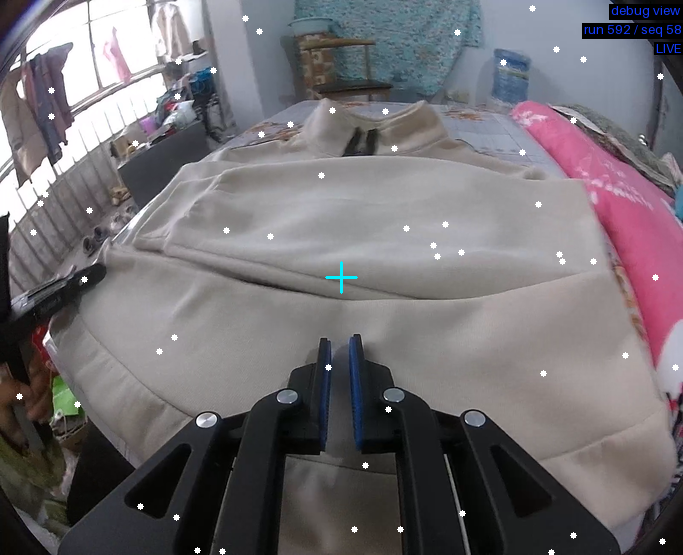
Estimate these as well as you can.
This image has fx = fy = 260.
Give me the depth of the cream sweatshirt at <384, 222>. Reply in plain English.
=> Relative to the camera, the cream sweatshirt at <384, 222> sits at a depth of 7.5 inches.
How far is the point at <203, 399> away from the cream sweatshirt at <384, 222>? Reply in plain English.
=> In the real scene, the point at <203, 399> and the cream sweatshirt at <384, 222> are separated by 6.6 inches, point to point.
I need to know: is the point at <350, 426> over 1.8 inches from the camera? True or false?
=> True
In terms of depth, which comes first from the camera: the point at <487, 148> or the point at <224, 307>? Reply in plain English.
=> Of the two, the point at <487, 148> and the point at <224, 307>, the one nearest the camera is the point at <224, 307>.
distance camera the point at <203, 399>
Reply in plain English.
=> The point at <203, 399> sits 4.5 inches from the camera.
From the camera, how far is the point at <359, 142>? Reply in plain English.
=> Relative to the camera, the point at <359, 142> sits at a depth of 12.1 inches.
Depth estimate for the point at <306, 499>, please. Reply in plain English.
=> The range from the camera to the point at <306, 499> is 3.3 inches.
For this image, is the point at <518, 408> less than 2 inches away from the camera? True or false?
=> False
